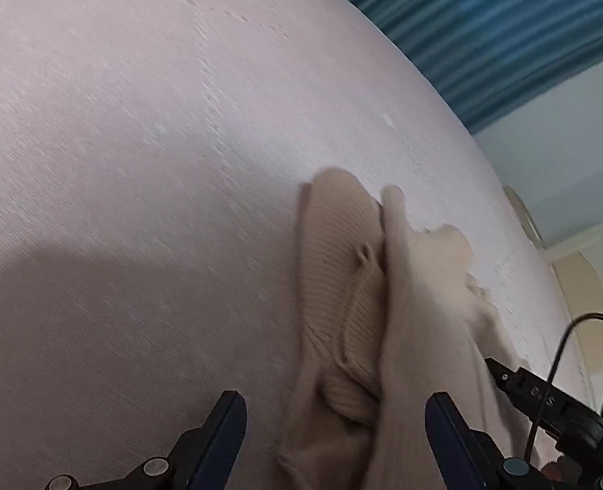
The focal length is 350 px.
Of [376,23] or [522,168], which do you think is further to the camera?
[522,168]

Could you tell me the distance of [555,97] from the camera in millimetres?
1674

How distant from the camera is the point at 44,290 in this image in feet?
0.306

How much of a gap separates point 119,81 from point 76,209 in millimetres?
94

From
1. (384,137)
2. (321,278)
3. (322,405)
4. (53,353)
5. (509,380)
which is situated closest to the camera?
(53,353)

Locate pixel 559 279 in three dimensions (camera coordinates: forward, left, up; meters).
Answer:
(1.579, -1.435, -0.130)

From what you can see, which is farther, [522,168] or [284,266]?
[522,168]

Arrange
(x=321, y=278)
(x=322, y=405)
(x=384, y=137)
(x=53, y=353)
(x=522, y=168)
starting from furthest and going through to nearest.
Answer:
(x=522, y=168) → (x=384, y=137) → (x=321, y=278) → (x=322, y=405) → (x=53, y=353)

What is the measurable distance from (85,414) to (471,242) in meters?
0.512

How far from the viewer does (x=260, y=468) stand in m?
0.110

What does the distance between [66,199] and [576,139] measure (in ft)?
8.736

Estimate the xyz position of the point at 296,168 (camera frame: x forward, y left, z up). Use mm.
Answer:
(236, 4, 52)

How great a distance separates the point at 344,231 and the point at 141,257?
11.3 cm

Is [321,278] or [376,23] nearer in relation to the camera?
[321,278]

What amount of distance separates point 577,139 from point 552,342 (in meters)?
1.891

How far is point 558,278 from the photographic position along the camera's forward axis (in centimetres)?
159.0

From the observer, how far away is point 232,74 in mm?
249

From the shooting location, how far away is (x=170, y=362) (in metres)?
0.112

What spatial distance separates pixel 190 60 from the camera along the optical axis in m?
0.222

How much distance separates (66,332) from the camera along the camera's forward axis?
0.304 feet

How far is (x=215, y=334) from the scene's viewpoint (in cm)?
13.1

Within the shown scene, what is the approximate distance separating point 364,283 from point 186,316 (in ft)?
0.307

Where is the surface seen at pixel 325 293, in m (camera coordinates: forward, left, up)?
(0.174, -0.012, -0.024)
